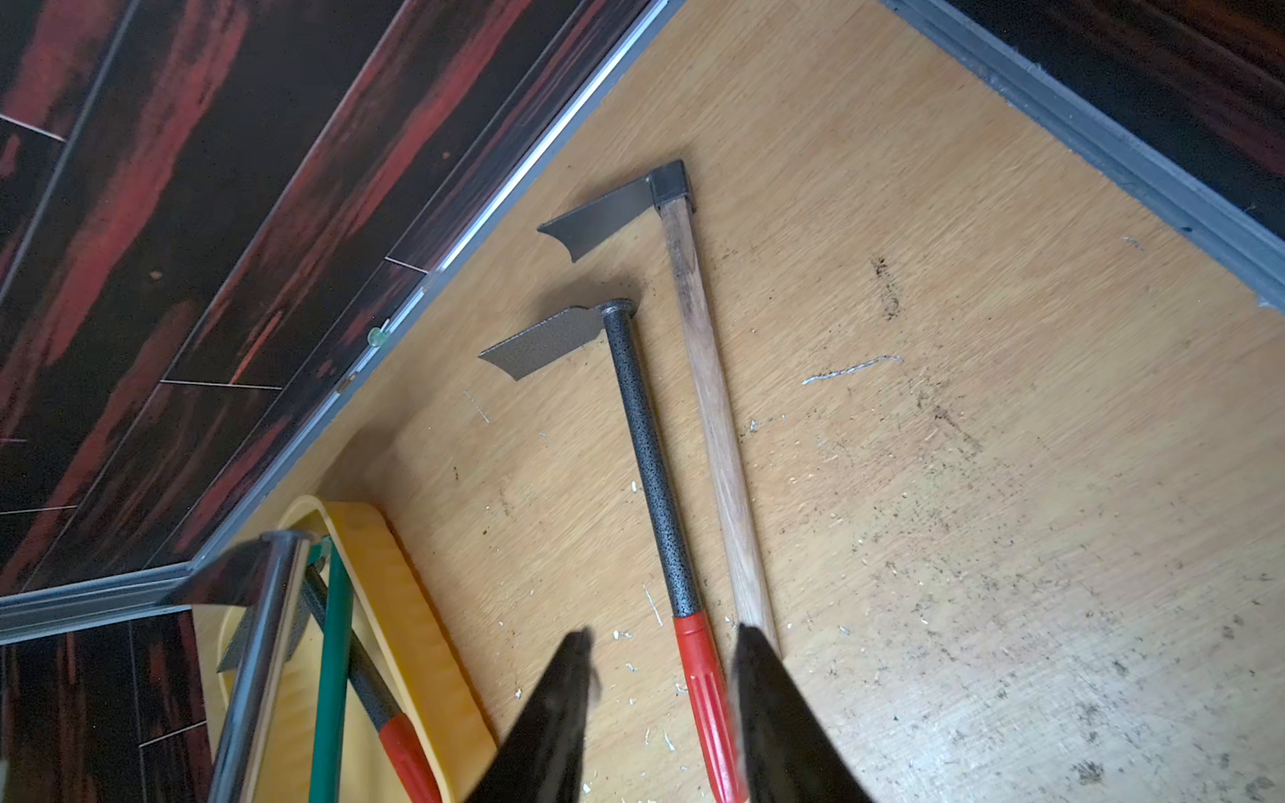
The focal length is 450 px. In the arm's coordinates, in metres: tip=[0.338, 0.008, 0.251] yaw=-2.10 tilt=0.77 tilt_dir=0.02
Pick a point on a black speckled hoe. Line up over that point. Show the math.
Black speckled hoe: pixel (646, 445)
Spot straight below the gripper: (813, 536)
Gap right in the picture ≈ -0.116 m
Gap up in the picture ≈ 0.061 m
Picture right, in the arm's axes = (cos(yaw), sin(yaw)) = (cos(-2.10), sin(-2.10)) = (-0.505, -0.863)
Picture up, in the arm's axes = (-sin(yaw), cos(yaw)) = (0.863, -0.505)
Move = gap right × picture right + gap up × picture up = -0.116 × (-0.505, -0.863) + 0.061 × (0.863, -0.505) = (0.111, 0.069) m
Target = tip + move = (0.338, 0.008) + (0.111, 0.069) = (0.449, 0.077) m
Distance to move = √(0.111² + 0.069²) = 0.131 m
Lined up to begin with (within 0.02 m)? 0.131 ≥ 0.02, so no
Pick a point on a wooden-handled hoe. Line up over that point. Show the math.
Wooden-handled hoe: pixel (709, 388)
Spot straight below the gripper: (813, 536)
Gap right in the picture ≈ -0.066 m
Gap up in the picture ≈ 0.099 m
Picture right, in the arm's axes = (cos(yaw), sin(yaw)) = (cos(-2.10), sin(-2.10)) = (-0.505, -0.863)
Picture up, in the arm's axes = (-sin(yaw), cos(yaw)) = (0.863, -0.505)
Move = gap right × picture right + gap up × picture up = -0.066 × (-0.505, -0.863) + 0.099 × (0.863, -0.505) = (0.119, 0.007) m
Target = tip + move = (0.338, 0.008) + (0.119, 0.007) = (0.457, 0.015) m
Distance to move = √(0.119² + 0.007²) = 0.119 m
Lined up to begin with (within 0.02 m)? 0.119 ≥ 0.02, so no
